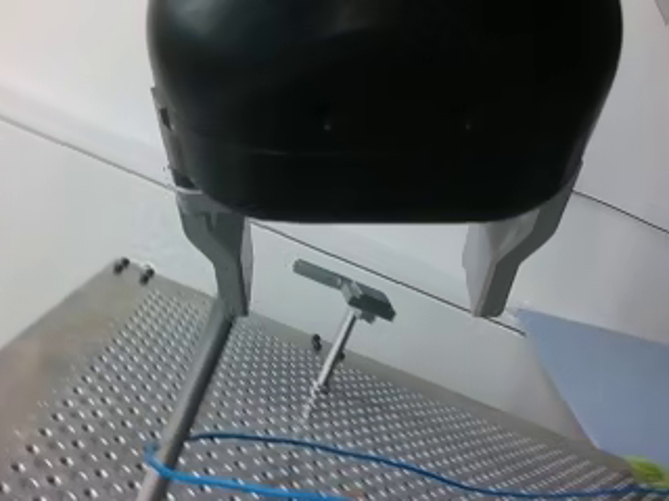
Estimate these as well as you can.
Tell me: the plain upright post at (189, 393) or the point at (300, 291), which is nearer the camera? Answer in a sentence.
Out of the plain upright post at (189, 393) and the point at (300, 291), closest to the camera is the plain upright post at (189, 393).
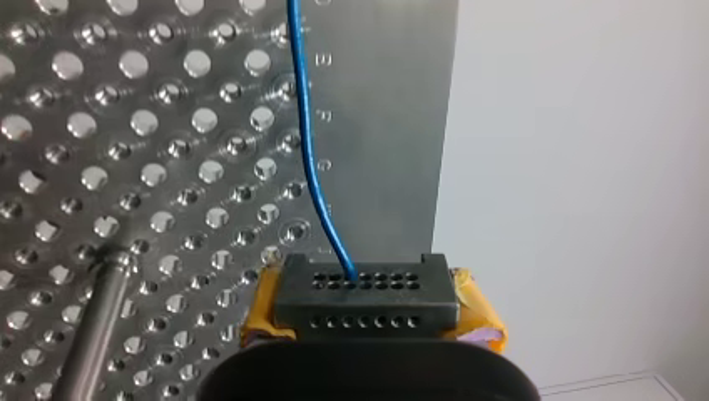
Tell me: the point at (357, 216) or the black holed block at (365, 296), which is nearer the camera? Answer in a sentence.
Out of the point at (357, 216) and the black holed block at (365, 296), closest to the camera is the black holed block at (365, 296).
